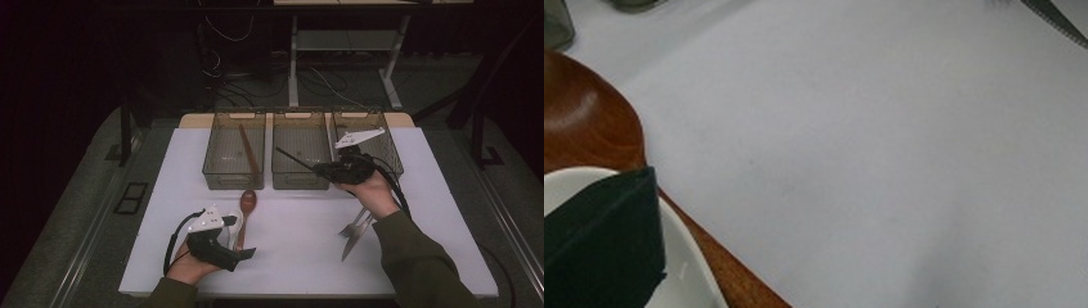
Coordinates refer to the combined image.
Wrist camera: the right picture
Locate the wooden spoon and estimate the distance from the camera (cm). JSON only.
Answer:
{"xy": [557, 113], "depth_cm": 15.3}

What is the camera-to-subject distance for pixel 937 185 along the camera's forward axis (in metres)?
0.171

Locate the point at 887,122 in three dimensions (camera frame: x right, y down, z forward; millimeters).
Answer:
(31, -14, 190)

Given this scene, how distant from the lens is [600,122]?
15.6 cm

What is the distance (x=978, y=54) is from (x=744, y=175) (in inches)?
5.70

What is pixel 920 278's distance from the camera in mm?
145

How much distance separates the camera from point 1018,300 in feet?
0.473

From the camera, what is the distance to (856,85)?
20.3cm

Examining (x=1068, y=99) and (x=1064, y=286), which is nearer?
(x=1064, y=286)

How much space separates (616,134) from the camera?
154 mm

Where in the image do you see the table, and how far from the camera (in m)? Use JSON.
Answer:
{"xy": [896, 163], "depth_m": 0.176}

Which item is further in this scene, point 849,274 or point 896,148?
point 896,148

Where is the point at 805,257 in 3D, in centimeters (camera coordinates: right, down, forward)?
(-0.3, 3.4, 14.5)

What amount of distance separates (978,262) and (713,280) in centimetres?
8.9

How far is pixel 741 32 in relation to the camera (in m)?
0.217

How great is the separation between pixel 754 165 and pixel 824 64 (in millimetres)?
68

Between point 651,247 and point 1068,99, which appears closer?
point 651,247

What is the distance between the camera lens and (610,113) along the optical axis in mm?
159

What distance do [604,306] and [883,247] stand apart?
101mm
